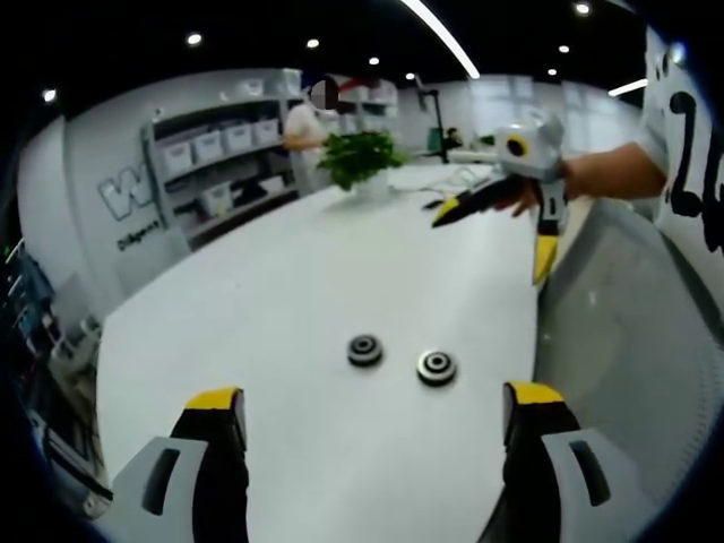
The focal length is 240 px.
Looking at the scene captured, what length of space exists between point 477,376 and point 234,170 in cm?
298.8

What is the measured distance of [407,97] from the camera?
4.354 metres

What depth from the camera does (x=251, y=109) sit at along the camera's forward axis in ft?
6.155

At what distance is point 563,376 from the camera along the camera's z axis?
195 mm

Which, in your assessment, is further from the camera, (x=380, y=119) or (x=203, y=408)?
(x=380, y=119)

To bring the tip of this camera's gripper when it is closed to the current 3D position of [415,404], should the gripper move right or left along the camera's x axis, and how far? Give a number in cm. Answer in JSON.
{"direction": "right", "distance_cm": 4.2}

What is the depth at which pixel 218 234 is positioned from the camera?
2227 mm

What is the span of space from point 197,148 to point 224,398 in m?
2.297

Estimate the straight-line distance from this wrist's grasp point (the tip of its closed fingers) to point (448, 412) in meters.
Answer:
0.135

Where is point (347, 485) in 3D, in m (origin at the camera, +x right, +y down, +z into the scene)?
(-0.020, 0.181, 0.152)

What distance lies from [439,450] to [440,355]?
10.4 centimetres

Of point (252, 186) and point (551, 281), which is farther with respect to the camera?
point (252, 186)

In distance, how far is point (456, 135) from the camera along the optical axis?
4097 millimetres

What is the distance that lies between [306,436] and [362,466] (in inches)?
2.65

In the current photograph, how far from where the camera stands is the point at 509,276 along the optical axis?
0.371 m

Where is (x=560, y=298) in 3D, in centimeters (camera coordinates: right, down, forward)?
(28.4, 2.9, 27.9)

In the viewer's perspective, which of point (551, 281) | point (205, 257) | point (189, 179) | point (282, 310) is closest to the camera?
point (551, 281)

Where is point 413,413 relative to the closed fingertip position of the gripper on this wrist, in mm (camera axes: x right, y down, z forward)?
(39, 75, 95)

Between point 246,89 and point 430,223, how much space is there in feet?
7.981

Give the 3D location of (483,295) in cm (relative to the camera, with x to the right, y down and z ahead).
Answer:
(17.4, 2.6, 34.4)

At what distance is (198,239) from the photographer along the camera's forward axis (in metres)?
2.051

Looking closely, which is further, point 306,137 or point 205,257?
point 306,137

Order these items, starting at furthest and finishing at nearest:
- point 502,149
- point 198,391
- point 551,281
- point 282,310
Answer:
point 282,310 → point 551,281 → point 198,391 → point 502,149

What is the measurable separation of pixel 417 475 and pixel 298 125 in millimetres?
1878

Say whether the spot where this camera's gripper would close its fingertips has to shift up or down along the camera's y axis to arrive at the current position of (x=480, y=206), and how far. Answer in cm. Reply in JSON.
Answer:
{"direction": "up", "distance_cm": 14.6}

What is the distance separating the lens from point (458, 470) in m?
0.149

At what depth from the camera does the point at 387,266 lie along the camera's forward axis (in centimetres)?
46.9
